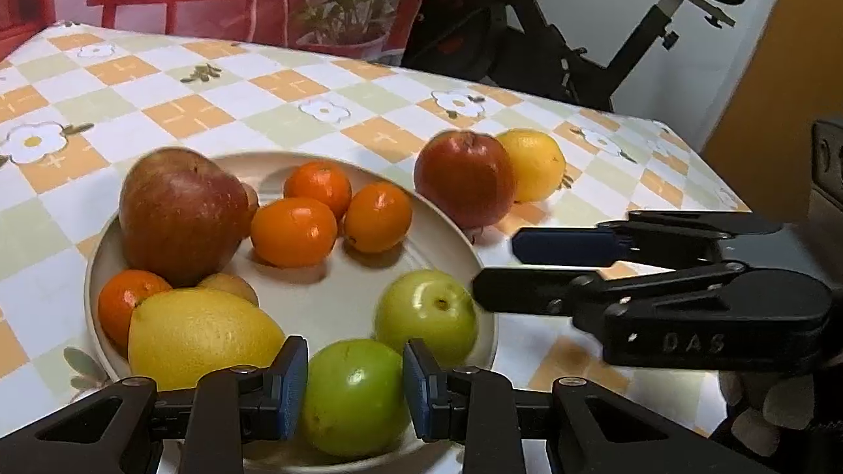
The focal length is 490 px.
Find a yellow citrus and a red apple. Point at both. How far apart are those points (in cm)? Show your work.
Yellow citrus: at (537, 165), depth ≈ 32.6 cm
Red apple: at (464, 179), depth ≈ 29.4 cm
Difference in the image plane ≈ 6.4 cm
Depth difference = 32.6 - 29.4 = 3.2 cm
Distance = sqrt(difference in the image plane^2 + depth difference^2) = sqrt(6.4^2 + 3.2^2) = 7.2 cm
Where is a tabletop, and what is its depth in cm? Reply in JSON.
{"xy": [205, 100], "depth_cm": 38.1}
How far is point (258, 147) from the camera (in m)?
0.343
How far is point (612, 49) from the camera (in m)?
1.302
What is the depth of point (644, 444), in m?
0.063
